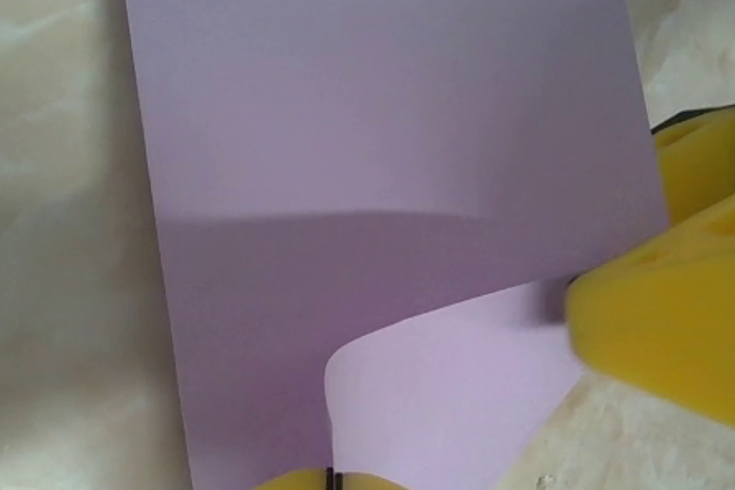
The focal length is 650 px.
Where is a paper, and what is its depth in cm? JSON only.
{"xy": [386, 63], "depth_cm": 13.8}
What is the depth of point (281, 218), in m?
0.135
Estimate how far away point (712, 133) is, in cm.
14.2
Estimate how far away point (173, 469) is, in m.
0.134
